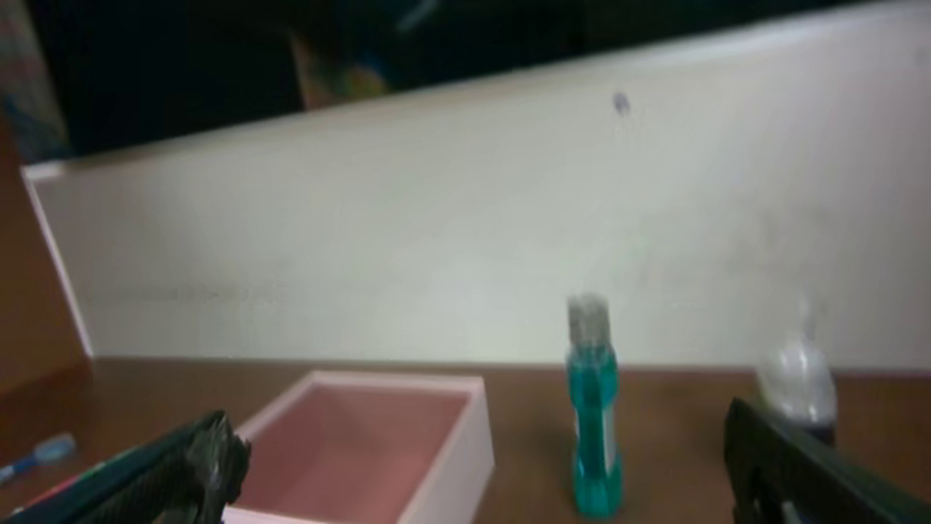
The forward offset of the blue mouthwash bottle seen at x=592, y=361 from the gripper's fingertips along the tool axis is 22 cm.
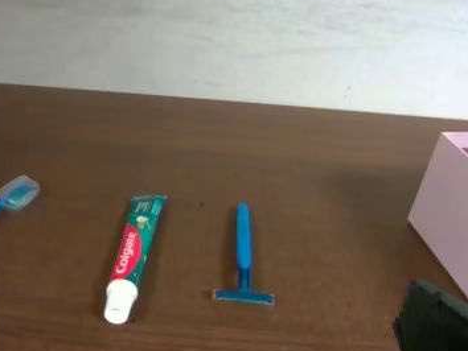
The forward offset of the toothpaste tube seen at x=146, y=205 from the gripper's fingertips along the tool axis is 25 cm.
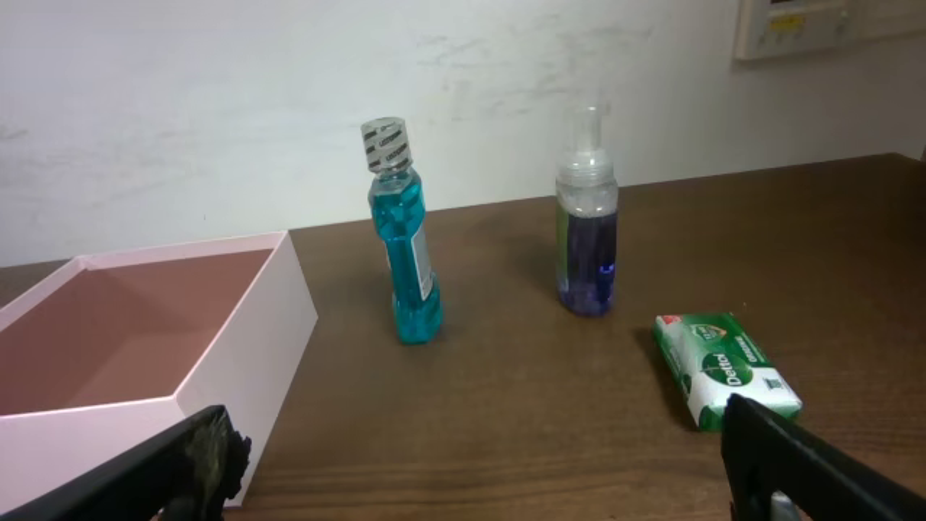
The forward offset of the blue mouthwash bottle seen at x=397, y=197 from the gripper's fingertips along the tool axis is 24 cm.
